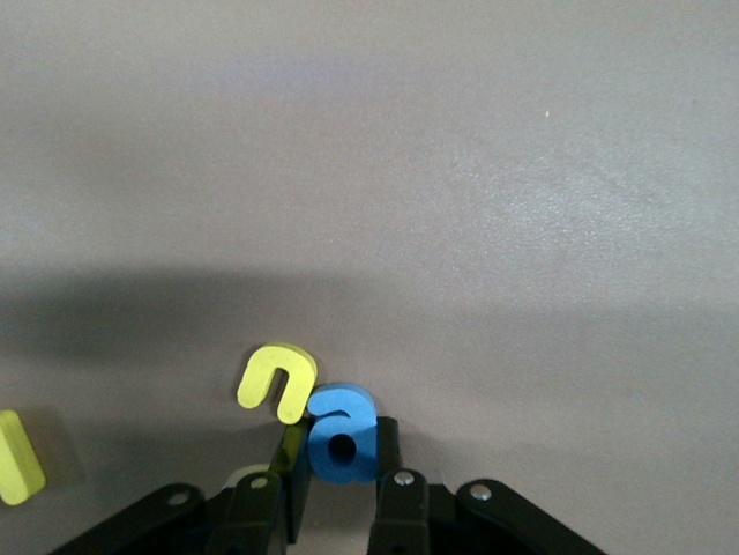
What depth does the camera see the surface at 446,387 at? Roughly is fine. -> 6 inches.
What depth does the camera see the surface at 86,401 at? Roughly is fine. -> 6 inches.
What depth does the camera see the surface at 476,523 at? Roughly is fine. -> 4 inches.
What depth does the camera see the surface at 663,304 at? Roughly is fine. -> 6 inches.
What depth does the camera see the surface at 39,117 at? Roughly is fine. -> 6 inches.
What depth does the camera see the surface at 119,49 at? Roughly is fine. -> 6 inches.
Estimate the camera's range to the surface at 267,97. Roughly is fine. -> 6 inches.
